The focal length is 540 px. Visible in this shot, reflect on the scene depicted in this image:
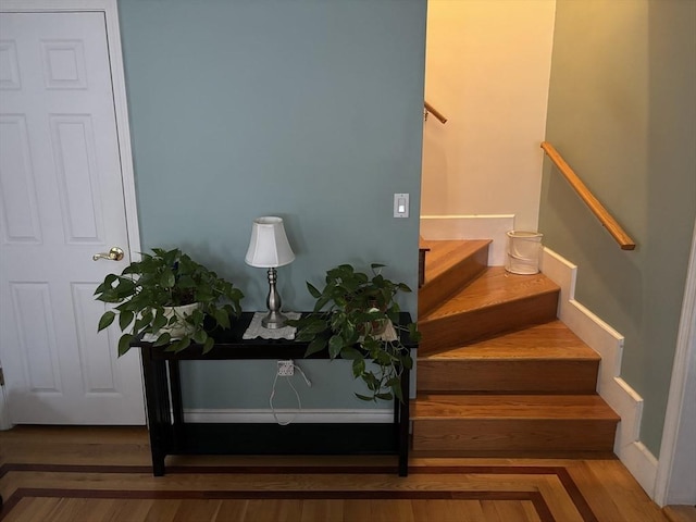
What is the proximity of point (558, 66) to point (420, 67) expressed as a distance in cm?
146

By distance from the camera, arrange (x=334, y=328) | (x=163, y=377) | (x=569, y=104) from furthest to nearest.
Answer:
(x=569, y=104) → (x=163, y=377) → (x=334, y=328)

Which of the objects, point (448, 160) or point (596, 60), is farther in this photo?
point (448, 160)

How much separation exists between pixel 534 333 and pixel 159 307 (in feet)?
6.57

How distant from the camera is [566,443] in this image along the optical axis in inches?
98.9

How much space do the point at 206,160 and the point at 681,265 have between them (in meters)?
1.97

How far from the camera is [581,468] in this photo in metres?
2.42

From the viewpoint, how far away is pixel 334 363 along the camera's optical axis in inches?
103

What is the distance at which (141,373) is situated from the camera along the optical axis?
2.67m

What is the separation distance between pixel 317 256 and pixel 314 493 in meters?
1.02

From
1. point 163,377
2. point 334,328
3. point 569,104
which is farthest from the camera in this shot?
point 569,104

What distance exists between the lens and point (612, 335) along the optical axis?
101 inches

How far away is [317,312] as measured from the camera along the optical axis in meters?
2.34

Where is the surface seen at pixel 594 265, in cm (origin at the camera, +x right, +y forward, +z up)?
(129, 284, -3)

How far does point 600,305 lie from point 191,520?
2147mm

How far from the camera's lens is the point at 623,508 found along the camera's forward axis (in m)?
2.17

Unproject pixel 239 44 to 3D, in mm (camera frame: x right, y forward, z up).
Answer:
(-452, 2262, 906)

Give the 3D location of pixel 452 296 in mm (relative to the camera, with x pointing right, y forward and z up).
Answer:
(601, 3100, -202)

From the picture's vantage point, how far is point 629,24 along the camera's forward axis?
249cm

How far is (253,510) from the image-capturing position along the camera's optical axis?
2.18m

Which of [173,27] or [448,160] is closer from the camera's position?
[173,27]

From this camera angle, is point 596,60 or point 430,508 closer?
point 430,508

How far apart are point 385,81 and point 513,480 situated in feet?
5.91
